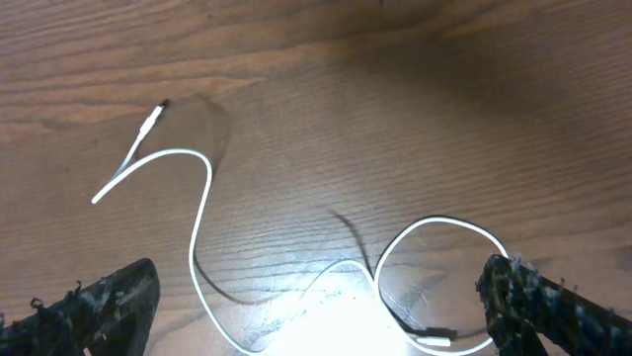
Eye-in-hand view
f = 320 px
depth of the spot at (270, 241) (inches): 10.5
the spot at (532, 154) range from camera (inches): 9.4
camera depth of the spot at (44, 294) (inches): 11.6
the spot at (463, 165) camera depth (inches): 9.7
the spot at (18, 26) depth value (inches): 11.2
